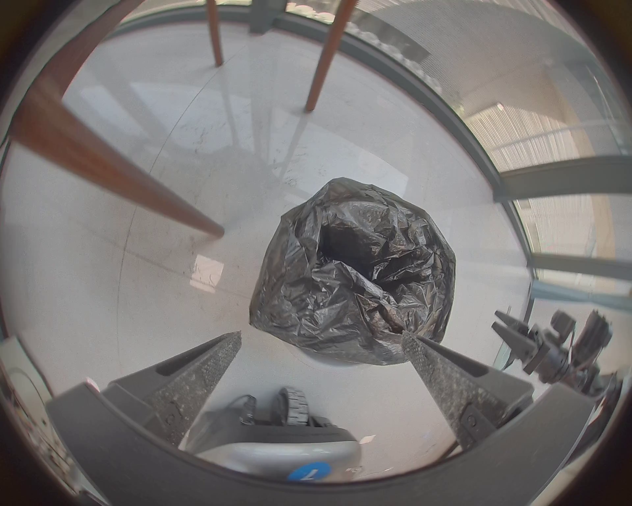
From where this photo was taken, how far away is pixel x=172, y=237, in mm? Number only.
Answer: 330
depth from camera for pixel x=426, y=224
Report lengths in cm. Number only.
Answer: 19.6
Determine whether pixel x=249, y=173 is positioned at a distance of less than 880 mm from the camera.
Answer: Yes.
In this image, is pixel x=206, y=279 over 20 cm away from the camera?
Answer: Yes.
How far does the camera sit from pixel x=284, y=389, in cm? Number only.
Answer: 40.2
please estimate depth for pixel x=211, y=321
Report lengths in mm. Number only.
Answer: 366
